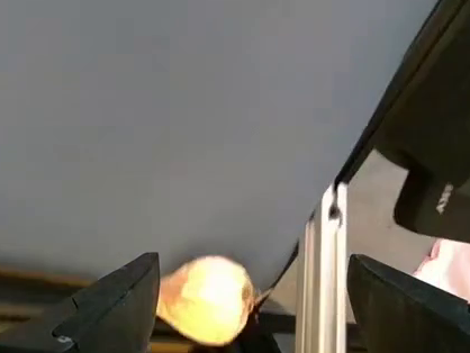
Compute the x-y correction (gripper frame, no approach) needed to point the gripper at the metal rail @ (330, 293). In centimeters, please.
right: 5.6, then down: 5.7
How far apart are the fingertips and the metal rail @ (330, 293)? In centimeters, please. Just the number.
10.9
